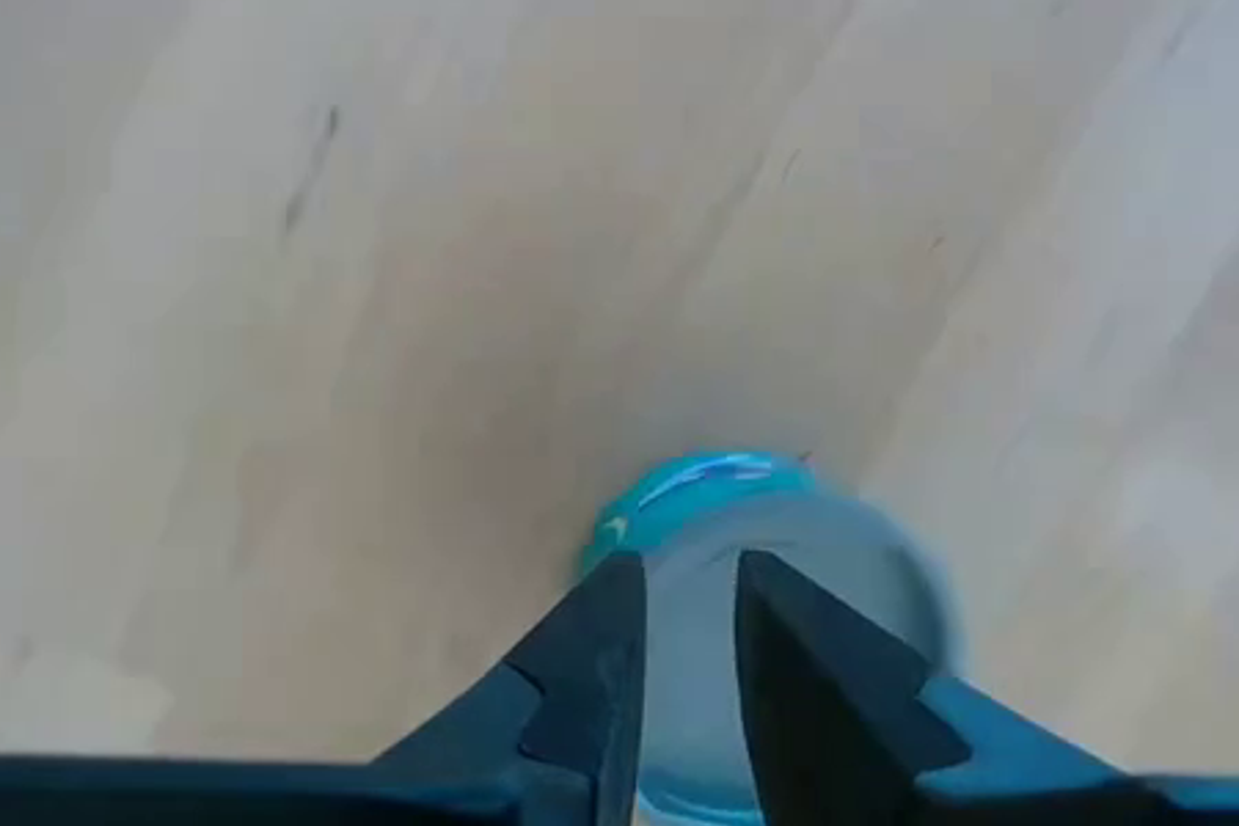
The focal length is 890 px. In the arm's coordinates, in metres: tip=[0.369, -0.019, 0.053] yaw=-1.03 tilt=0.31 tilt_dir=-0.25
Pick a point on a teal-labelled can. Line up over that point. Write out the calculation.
Teal-labelled can: pixel (714, 505)
Going straight down, the gripper lands at: (588, 495)
Gap right in the image ≈ 0.021 m
Gap up in the image ≈ -0.001 m
Image right, in the arm's axes = (cos(yaw), sin(yaw)) = (cos(-1.03), sin(-1.03)) = (0.515, -0.857)
Image up, in the arm's axes = (-sin(yaw), cos(yaw)) = (0.857, 0.515)
Move = gap right × image right + gap up × image up = 0.021 × (0.515, -0.857) + (-0.001) × (0.857, 0.515) = (0.010, -0.019) m
Target = tip + move = (0.369, -0.019) + (0.010, -0.019) = (0.379, -0.038) m
Distance to move = √(0.010² + (-0.019)²) = 0.021 m
Lined up to begin with (within 0.02 m)? 0.021 ≥ 0.02, so no
